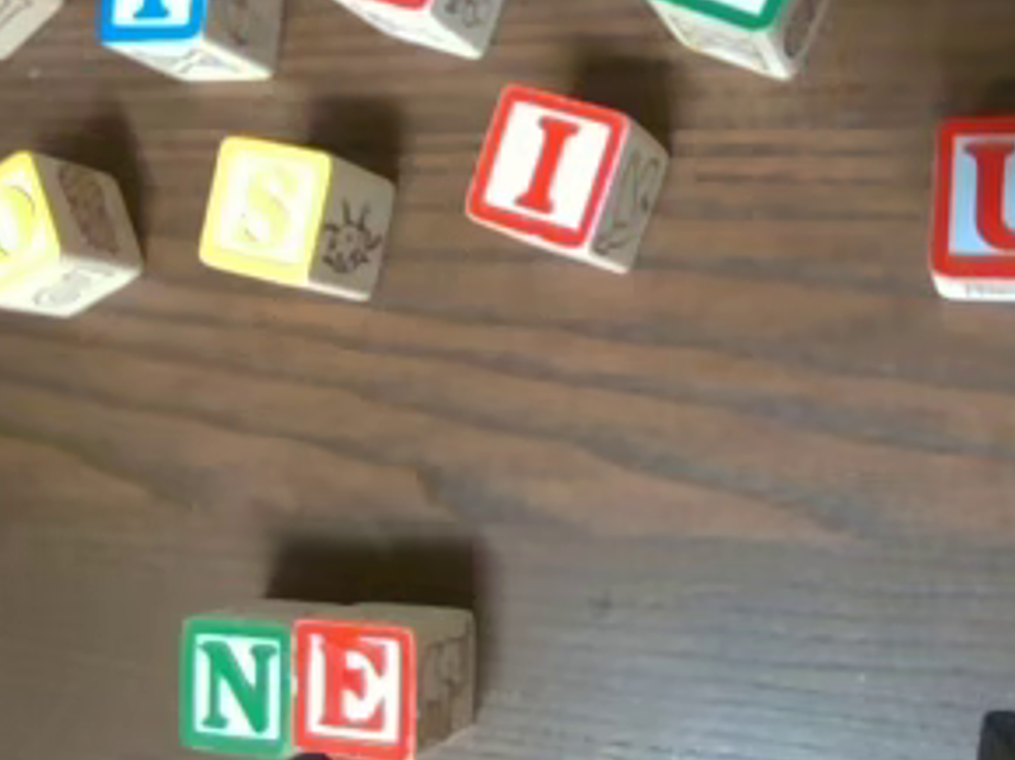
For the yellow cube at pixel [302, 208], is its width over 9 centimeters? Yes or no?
No

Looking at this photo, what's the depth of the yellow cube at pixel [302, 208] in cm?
I'd say 25.4 centimeters.

